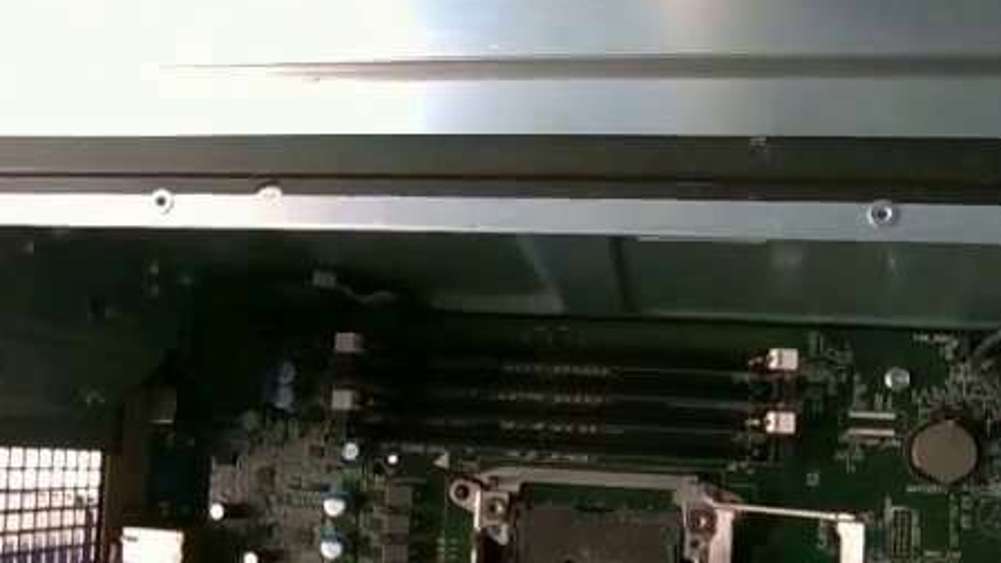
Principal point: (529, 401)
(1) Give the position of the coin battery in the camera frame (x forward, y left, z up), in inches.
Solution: (11.1, -5.2, -0.6)
